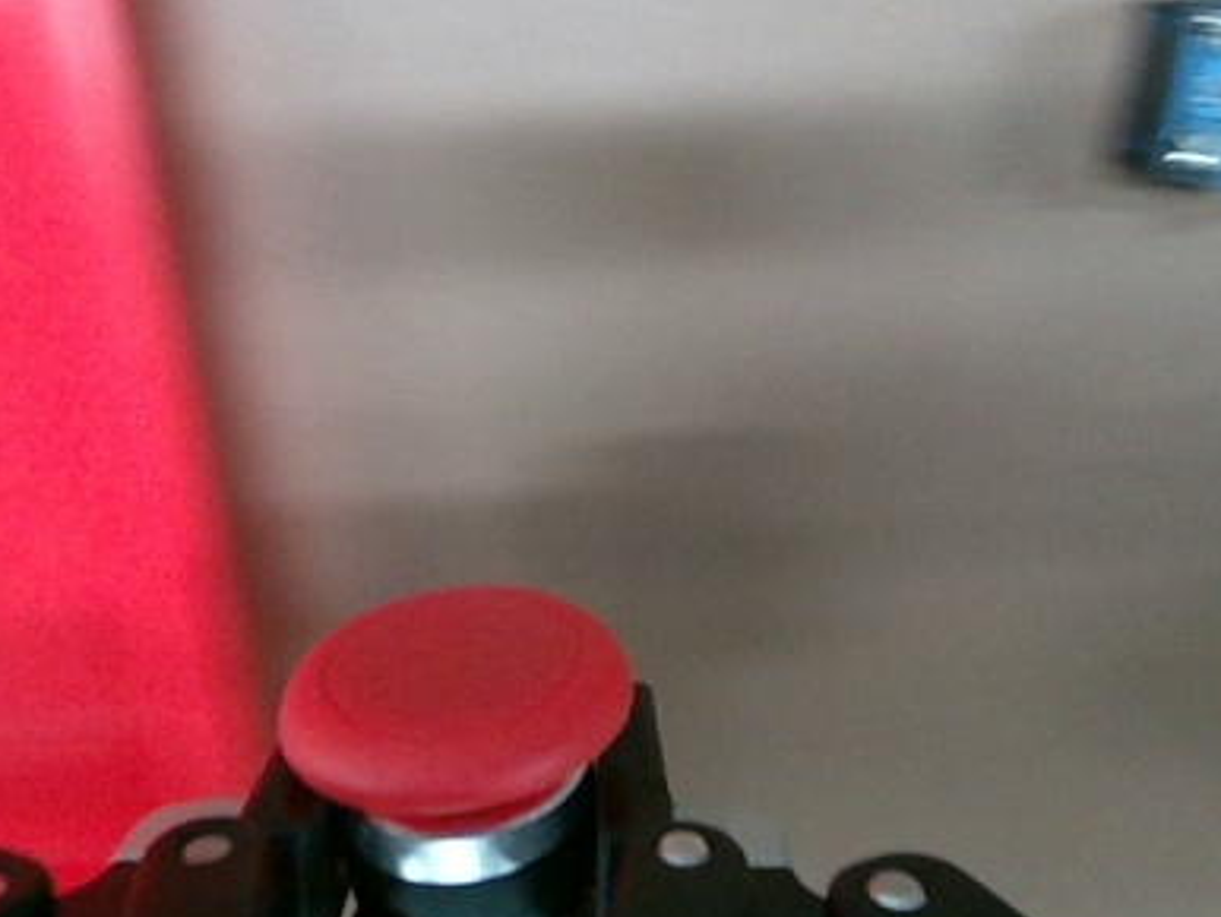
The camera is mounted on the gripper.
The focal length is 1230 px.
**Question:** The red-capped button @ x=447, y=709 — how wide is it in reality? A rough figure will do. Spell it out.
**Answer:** thirty-eight millimetres

